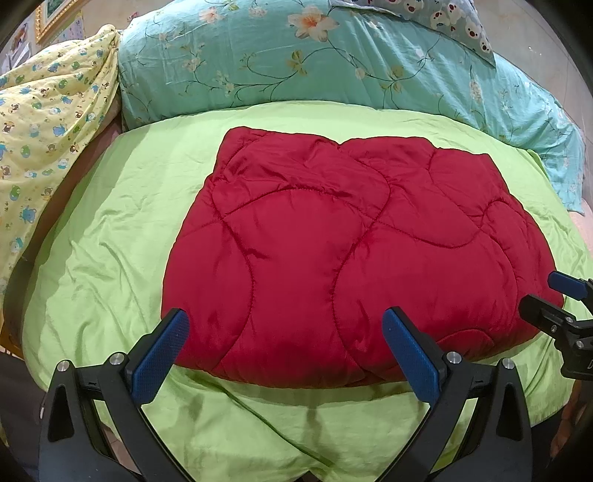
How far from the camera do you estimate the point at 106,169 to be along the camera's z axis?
0.436 metres

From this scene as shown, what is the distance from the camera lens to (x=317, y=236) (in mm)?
185

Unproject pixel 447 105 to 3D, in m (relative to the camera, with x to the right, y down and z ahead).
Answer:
(0.476, -0.403, 0.453)

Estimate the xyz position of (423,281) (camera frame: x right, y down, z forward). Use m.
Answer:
(0.107, 0.030, 0.154)

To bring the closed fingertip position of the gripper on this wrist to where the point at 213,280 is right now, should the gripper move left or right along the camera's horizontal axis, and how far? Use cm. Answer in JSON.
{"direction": "left", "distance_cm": 5.7}

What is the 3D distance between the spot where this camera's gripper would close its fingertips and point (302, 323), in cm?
3.4

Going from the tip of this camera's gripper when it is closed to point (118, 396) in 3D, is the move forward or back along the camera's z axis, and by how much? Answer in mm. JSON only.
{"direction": "back", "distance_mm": 89}

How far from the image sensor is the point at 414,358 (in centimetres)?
6.9

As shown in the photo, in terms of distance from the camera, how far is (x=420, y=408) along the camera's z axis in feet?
0.543

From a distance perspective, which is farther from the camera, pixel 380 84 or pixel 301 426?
pixel 380 84

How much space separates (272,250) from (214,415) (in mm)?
169

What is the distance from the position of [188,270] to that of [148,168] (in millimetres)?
376

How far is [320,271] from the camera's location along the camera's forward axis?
169mm

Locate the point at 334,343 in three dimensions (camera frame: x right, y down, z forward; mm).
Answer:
(34, 71, 148)

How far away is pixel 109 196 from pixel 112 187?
0.106 feet

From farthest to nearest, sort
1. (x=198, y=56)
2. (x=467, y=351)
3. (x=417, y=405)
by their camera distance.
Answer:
(x=198, y=56)
(x=417, y=405)
(x=467, y=351)

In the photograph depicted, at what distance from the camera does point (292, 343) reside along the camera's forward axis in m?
0.149

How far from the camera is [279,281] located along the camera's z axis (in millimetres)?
169

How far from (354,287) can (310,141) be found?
199mm

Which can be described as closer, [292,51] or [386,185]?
[386,185]

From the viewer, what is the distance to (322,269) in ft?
0.557

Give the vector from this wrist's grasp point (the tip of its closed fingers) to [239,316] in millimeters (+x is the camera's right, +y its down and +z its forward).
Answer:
(-34, 20, 30)

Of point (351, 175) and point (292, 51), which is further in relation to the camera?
point (292, 51)

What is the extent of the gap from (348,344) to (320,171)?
6.87 inches

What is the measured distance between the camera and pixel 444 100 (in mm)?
446

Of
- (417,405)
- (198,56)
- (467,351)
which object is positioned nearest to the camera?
(467,351)

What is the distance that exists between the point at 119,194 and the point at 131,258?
20.6cm
